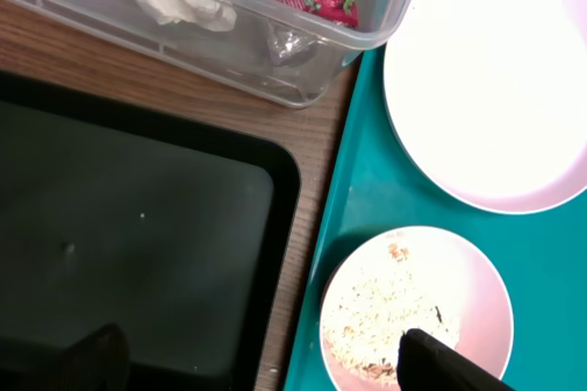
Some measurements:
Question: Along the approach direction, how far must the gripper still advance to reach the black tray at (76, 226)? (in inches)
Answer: 5.7 inches.

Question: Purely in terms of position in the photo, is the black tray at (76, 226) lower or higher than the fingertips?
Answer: Higher.

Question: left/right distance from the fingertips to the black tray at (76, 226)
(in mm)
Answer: Left: 123 millimeters.

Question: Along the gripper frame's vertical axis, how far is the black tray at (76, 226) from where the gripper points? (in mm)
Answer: Down: 45 millimeters.

